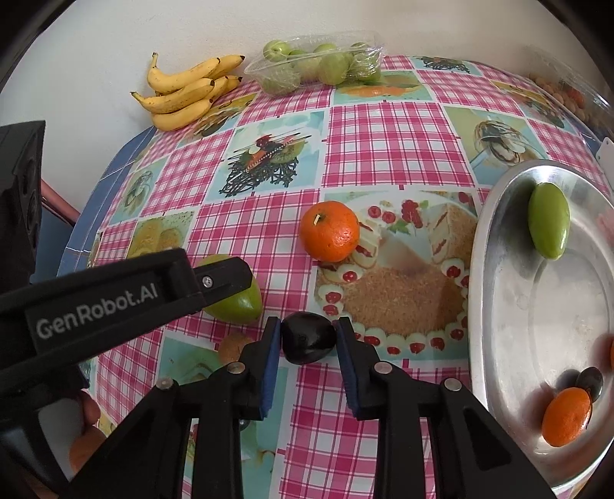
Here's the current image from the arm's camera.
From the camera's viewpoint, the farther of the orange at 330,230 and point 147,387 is point 147,387.
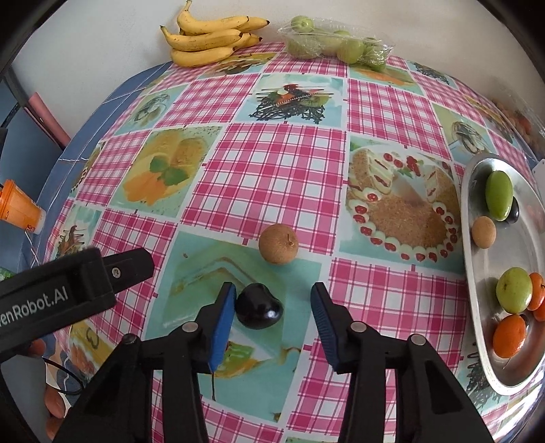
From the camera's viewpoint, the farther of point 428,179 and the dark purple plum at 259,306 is point 428,179.
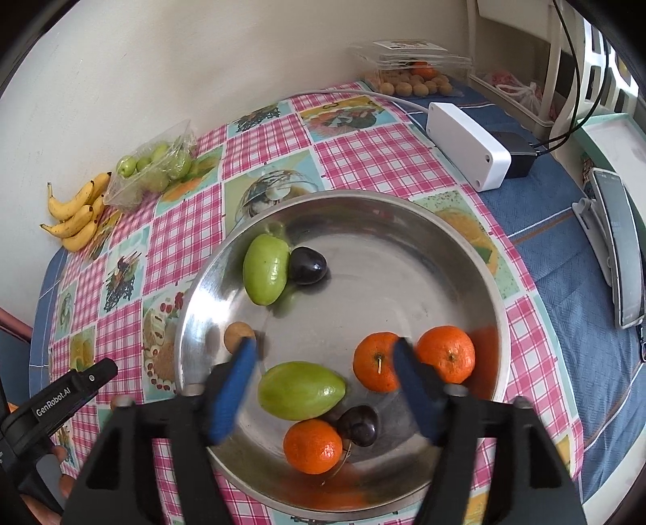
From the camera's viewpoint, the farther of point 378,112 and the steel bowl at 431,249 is point 378,112.
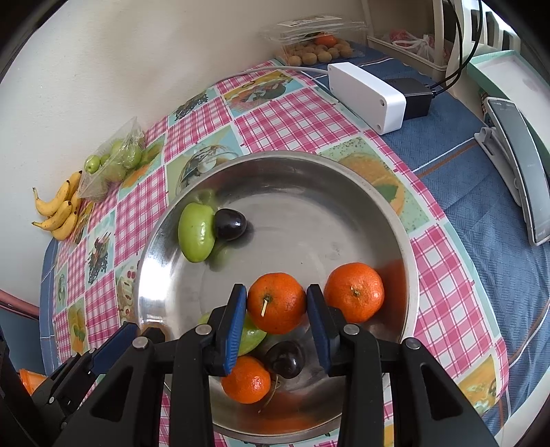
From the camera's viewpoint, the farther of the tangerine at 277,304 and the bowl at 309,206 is the bowl.
